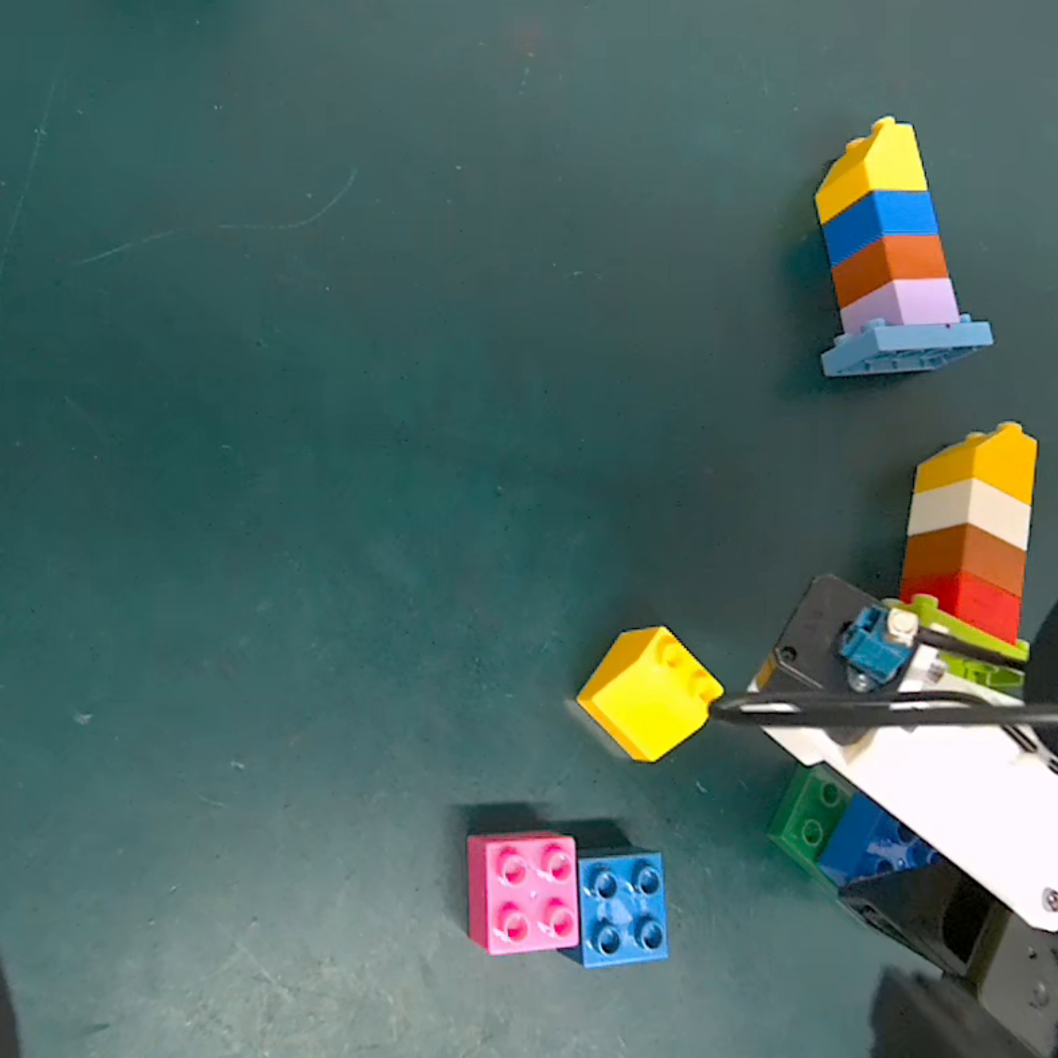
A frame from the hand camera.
If the image is revealed gradually from the bottom up, which of the pink brick near x=522, y=874 or the yellow brick near x=648, y=695 appears first? The pink brick
Suppose the image is a map with north at the top. Is the pink brick near x=522, y=874 north of the yellow brick near x=648, y=695? No
